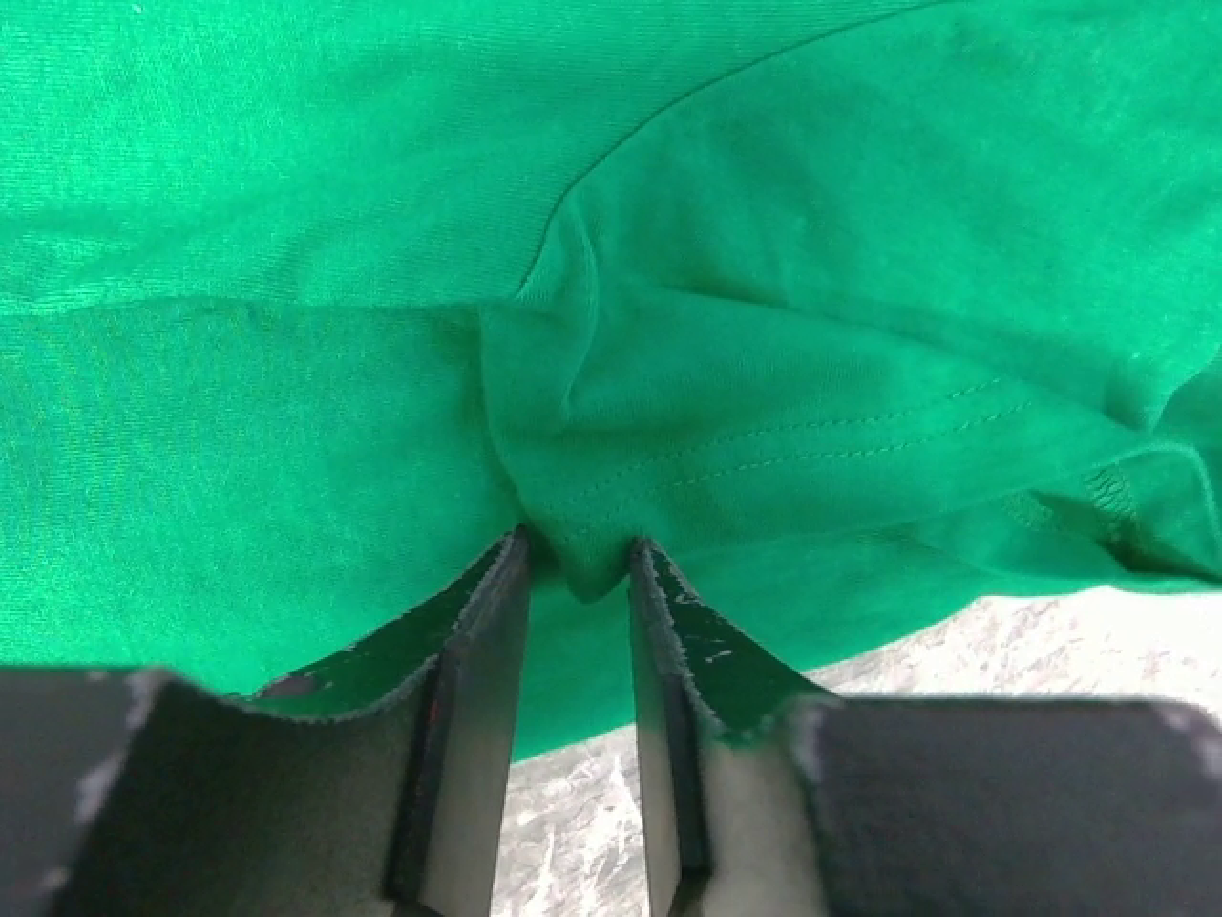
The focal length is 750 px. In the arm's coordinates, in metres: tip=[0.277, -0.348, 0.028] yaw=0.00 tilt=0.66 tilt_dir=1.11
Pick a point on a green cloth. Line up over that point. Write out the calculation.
Green cloth: at (764, 383)
Going straight down, the gripper lands at: (578, 552)
Gap right in the picture ≈ 0.035 m
Gap up in the picture ≈ 0.034 m
Picture right, in the arm's axes = (cos(yaw), sin(yaw)) = (cos(0.00), sin(0.00)) = (1.000, 0.000)
Picture up, in the arm's axes = (-sin(yaw), cos(yaw)) = (0.000, 1.000)
Move = gap right × picture right + gap up × picture up = 0.035 × (1.000, 0.000) + 0.034 × (0.000, 1.000) = (0.035, 0.034) m
New position = tip + move = (0.277, -0.348) + (0.035, 0.034) = (0.312, -0.314) m
Distance to move = √(0.035² + 0.034²) = 0.049 m
Already lined up (within 0.02 m)? 0.049 ≥ 0.02, so no
